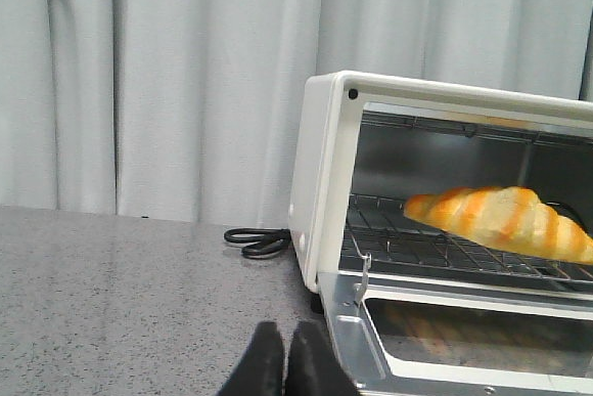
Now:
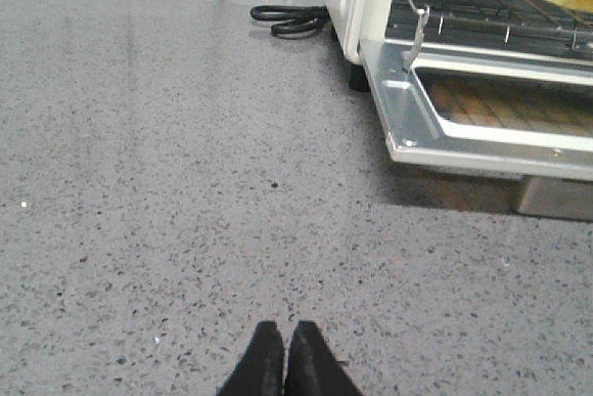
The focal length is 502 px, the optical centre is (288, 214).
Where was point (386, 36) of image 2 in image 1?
[340, 268]
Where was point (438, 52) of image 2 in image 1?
[384, 283]
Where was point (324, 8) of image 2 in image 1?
[288, 231]
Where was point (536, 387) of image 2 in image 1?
out of view
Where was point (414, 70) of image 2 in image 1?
[364, 301]
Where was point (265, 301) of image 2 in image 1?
out of view
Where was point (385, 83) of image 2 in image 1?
[339, 317]
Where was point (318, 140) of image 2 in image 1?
hidden
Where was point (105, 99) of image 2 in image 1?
[86, 332]
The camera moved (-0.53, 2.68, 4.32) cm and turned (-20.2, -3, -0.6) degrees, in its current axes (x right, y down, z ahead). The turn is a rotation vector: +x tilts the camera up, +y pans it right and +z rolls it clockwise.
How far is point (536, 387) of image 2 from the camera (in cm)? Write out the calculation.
Same point in image 1: out of view, so can't triangulate
Estimated depth: about 17.3 cm
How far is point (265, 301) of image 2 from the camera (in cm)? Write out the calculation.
Same point in image 1: out of view, so can't triangulate
Estimated depth: about 19.4 cm
